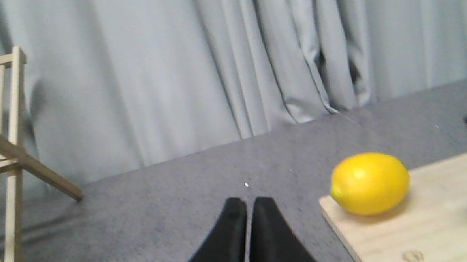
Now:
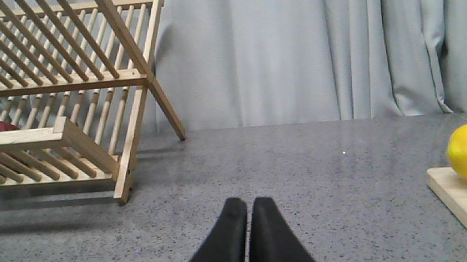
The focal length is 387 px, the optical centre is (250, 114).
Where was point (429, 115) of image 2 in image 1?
[319, 119]
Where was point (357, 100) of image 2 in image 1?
[253, 118]
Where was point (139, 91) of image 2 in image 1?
[12, 178]
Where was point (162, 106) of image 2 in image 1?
[45, 179]
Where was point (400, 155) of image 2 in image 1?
[297, 178]
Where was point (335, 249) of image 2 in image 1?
out of view
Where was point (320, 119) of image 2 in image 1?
[221, 143]
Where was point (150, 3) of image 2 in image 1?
[9, 63]
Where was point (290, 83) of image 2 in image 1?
[184, 114]
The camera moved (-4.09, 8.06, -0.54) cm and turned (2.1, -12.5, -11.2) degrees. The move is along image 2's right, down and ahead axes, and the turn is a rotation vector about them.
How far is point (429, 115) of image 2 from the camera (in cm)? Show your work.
In image 1: (319, 119)
Lens distortion: small
With the camera's turn undone = (319, 119) rotated by (-2.1, 12.5, 11.2) degrees = (407, 157)
Shift in y = 157 - 115 = 42 px
Pixels from centre = 157 - 114 = 43 px
Depth = (focal length * move down - pixels from centre * move ahead) / shift = (387 * 8.06 - 43 * (-0.54)) / 42 = (3119.22 - (-23.22)) / 42 = 3142.44 / 42 = 74.8 cm
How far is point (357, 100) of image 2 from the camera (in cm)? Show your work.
In image 1: (253, 118)
Lens distortion: small
With the camera's turn undone = (253, 118) rotated by (-2.1, 12.5, 11.2) degrees = (336, 141)
Shift in y = 141 - 100 = 41 px
Pixels from centre = 141 - 114 = 27 px
Depth = (focal length * move down - pixels from centre * move ahead) / shift = (387 * 8.06 - 27 * (-0.54)) / 41 = (3119.22 - (-14.58)) / 41 = 3133.8 / 41 = 76.4 cm
